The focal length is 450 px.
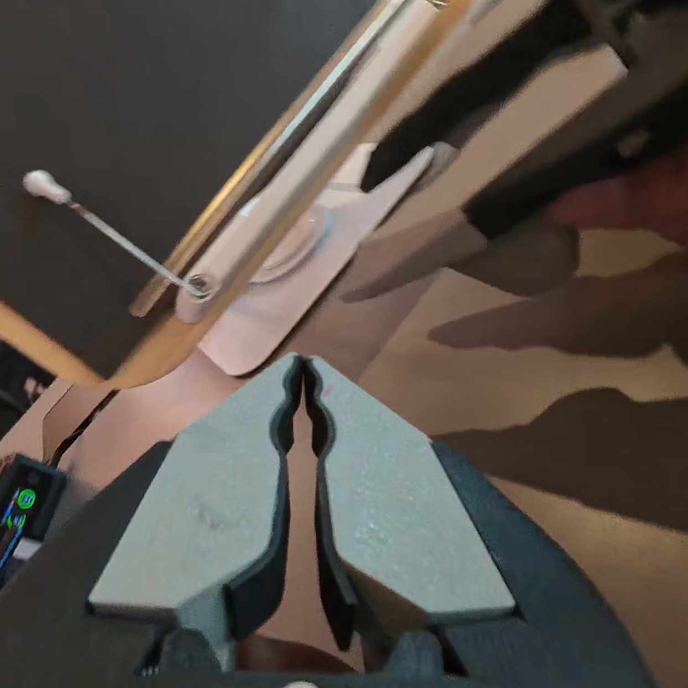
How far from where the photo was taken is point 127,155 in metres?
0.222

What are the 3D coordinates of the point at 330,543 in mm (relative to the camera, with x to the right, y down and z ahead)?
(-3, 33, 70)

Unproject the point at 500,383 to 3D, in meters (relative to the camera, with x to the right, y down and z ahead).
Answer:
(0.067, 0.020, 0.204)

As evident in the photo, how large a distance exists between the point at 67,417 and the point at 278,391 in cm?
44.6

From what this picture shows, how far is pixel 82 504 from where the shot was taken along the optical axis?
331mm

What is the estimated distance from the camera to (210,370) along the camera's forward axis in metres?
0.345

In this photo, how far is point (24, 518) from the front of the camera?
324mm

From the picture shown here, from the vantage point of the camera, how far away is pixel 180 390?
35.3cm

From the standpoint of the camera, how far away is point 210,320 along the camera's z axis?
0.752 feet

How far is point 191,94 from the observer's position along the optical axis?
233 millimetres

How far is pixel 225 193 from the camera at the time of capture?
0.231 m

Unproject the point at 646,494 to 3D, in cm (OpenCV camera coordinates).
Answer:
(9.7, 5.1, 15.0)

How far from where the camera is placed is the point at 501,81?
16.6 centimetres
